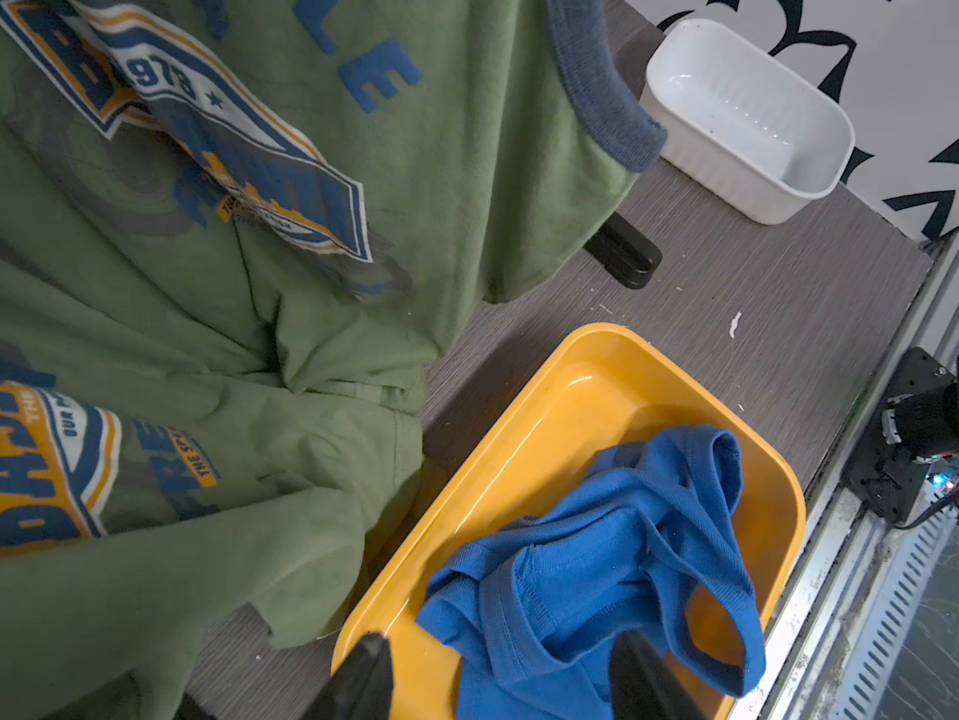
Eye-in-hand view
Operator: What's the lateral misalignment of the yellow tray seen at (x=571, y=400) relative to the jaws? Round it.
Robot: right 8cm
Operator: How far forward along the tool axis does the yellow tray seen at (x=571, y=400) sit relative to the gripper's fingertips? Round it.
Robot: approximately 34cm
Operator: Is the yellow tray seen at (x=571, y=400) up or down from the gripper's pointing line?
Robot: down
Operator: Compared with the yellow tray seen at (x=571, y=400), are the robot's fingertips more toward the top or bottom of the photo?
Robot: bottom
